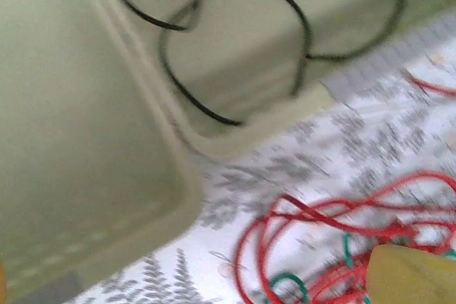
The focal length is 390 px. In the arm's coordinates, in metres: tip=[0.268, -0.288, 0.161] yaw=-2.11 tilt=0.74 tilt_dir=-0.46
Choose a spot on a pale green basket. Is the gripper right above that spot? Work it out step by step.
Pale green basket: at (23, 120)
Going straight down, the gripper lands at: (202, 253)
Error right in the picture ~ -0.121 m
Error up in the picture ~ 0.089 m
Picture right, in the arm's axes = (cos(yaw), sin(yaw)) = (cos(-2.11), sin(-2.11)) = (-0.513, -0.858)
Picture up, in the arm's axes = (-sin(yaw), cos(yaw)) = (0.858, -0.513)
Move = error right * picture right + error up * picture up = -0.121 * (-0.513, -0.858) + 0.089 * (0.858, -0.513) = (0.138, 0.058) m
Goal = tip + move = (0.268, -0.288) + (0.138, 0.058) = (0.406, -0.230) m
Length of the move = sqrt(0.138**2 + 0.058**2) = 0.150 m
Lined up (within 0.02 m)? 0.150 >= 0.02, so no
